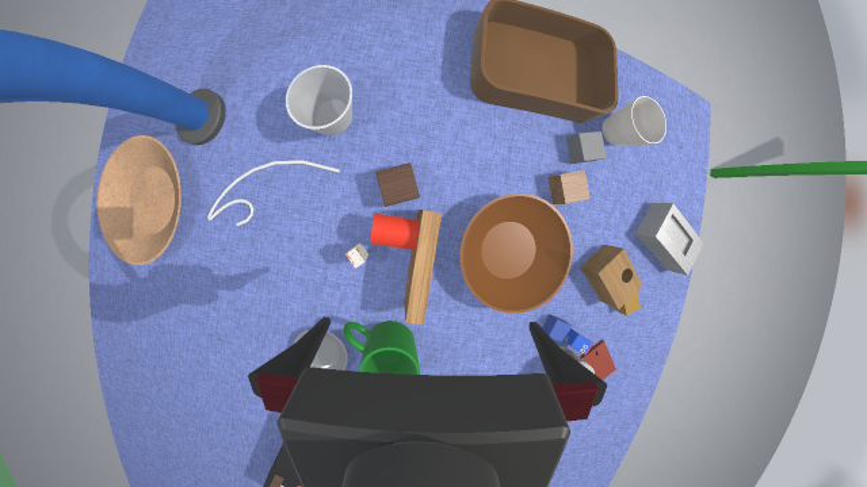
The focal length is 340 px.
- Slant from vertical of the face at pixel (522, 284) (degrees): 44 degrees
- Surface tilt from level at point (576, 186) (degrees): 0 degrees
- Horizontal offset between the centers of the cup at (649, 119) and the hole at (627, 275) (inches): 9.4 inches
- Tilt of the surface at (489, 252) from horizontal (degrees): 1 degree
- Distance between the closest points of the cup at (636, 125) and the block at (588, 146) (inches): 1.1 inches
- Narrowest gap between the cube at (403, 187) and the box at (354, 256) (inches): 2.5 inches
